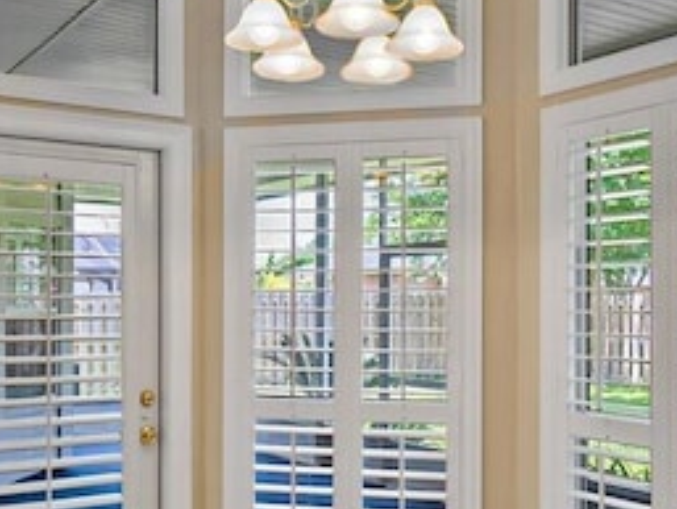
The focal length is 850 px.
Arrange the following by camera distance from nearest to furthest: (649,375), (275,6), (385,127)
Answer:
1. (275,6)
2. (649,375)
3. (385,127)

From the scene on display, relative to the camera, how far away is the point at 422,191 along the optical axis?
3.16 metres

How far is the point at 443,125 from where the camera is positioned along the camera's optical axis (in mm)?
3156

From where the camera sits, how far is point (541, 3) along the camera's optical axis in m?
3.08

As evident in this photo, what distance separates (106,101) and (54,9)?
37 centimetres

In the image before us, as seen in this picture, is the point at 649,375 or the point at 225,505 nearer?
the point at 649,375

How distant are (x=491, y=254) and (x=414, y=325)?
37 centimetres

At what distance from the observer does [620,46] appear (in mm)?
2874

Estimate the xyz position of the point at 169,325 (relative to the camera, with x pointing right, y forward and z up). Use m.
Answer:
(-0.65, 3.21, -0.27)

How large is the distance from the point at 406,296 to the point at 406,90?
75 cm

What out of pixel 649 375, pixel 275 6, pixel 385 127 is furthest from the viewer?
pixel 385 127

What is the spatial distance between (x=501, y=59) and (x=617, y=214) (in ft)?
2.46

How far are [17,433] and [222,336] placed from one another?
0.83 m

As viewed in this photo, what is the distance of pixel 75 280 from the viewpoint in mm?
3021

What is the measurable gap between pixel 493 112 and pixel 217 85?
3.40 feet

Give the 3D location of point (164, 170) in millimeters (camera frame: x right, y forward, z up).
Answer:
(-669, 3244, 318)

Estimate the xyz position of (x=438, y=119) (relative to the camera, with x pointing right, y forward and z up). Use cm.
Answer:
(35, 317, 48)

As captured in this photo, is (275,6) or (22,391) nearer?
(275,6)

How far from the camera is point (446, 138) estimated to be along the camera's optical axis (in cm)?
315

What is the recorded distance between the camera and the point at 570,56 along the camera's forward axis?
3.01m

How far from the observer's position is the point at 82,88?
120 inches

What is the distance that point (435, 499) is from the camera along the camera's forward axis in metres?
3.07
